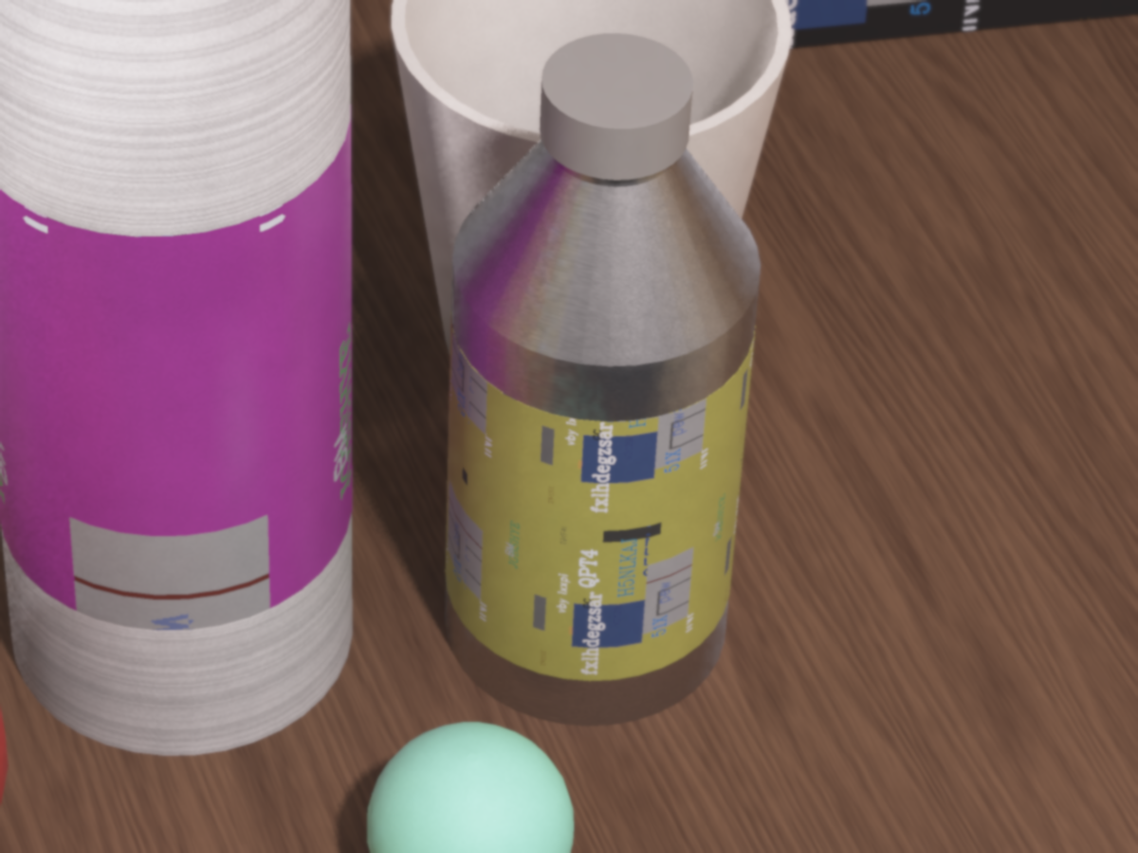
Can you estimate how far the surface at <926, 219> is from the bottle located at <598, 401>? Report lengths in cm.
The distance is about 21.8 centimeters.
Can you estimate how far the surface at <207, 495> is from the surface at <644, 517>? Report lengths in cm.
The distance is about 9.2 centimeters.
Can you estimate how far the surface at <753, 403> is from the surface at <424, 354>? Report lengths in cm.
The distance is about 8.0 centimeters.
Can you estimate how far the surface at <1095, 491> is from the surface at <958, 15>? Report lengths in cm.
The distance is about 17.3 centimeters.
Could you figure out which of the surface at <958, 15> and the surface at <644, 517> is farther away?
The surface at <958, 15> is deeper.
